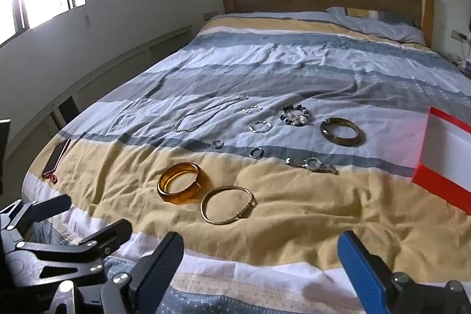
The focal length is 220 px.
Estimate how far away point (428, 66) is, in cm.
66.9
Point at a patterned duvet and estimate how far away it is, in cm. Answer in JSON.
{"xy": [261, 310], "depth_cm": 16.1}
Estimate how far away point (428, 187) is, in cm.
24.7
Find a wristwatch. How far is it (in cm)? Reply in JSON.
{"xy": [312, 164], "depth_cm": 30.9}
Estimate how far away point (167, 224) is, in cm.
24.7
